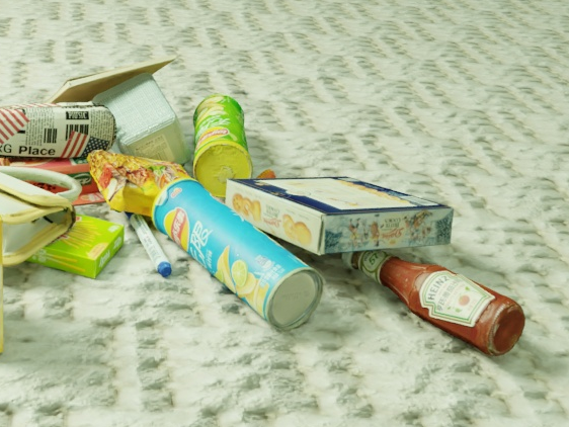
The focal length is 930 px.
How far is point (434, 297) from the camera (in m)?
0.908
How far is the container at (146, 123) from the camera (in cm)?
118.0
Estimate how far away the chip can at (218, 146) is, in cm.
119.7
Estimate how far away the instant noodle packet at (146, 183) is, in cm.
108.9
